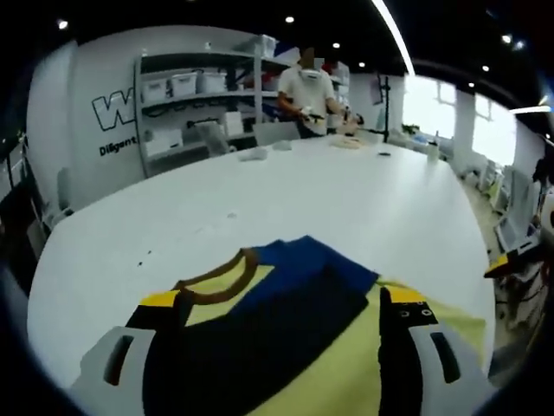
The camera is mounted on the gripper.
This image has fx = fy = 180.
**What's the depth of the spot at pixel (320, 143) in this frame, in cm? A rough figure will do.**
122 centimetres

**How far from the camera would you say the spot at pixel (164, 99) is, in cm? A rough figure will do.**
129 centimetres

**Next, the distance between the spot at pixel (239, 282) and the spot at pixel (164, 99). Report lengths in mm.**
1907 millimetres

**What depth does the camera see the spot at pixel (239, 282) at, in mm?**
238 millimetres

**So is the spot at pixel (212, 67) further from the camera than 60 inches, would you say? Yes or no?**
yes

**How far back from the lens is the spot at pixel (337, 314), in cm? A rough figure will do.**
19 centimetres

